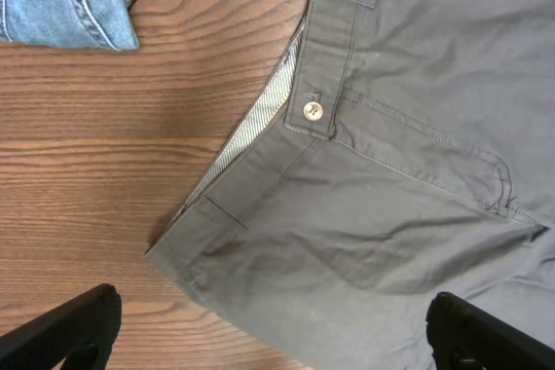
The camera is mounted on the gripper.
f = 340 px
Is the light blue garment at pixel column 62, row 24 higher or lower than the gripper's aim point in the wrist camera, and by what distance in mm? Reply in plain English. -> Around 72 mm up, I think.
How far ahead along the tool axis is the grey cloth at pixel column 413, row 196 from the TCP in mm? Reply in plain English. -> About 197 mm, forward only.
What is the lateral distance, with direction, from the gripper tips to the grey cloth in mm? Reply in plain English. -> About 125 mm right.
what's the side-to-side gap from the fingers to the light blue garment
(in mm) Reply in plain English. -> Close to 148 mm left.
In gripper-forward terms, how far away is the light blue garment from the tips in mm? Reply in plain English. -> Approximately 183 mm.
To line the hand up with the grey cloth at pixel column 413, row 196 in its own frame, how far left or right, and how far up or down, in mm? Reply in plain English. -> Move the gripper 125 mm right and 70 mm down.
